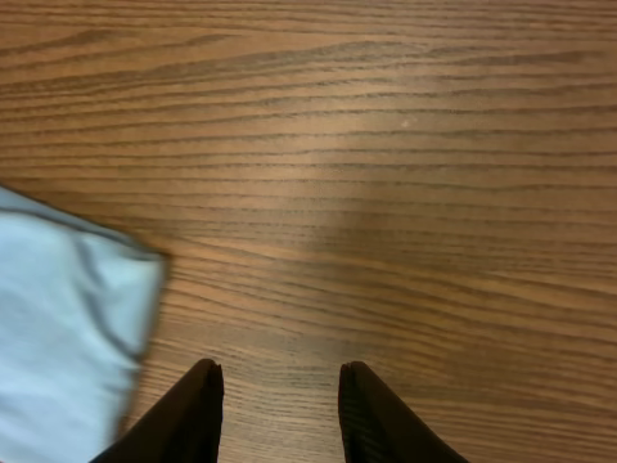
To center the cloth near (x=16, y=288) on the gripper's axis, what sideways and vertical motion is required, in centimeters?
The gripper should go 17.9 cm to the left and 8.1 cm down.

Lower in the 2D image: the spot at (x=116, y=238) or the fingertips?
The fingertips are lower in the 2D image.

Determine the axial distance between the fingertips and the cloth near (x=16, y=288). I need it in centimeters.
Around 16.5 cm to go.

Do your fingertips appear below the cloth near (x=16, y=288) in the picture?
Yes.

